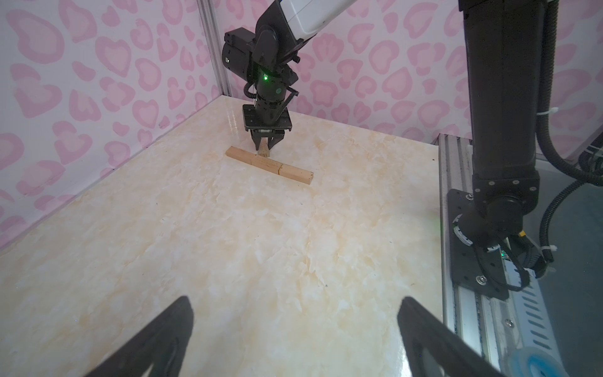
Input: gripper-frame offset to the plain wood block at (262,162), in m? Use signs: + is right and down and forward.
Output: (-0.076, 0.089, 0.406)
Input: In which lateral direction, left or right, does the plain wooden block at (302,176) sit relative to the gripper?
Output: right
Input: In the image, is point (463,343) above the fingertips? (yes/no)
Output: no
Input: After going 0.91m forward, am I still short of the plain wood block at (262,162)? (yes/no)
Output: no
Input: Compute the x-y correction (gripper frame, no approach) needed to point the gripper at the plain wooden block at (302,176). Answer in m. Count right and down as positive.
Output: (0.017, 0.103)
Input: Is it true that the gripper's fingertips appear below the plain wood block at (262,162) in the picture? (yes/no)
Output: yes
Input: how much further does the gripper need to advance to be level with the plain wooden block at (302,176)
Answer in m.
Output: 0.366
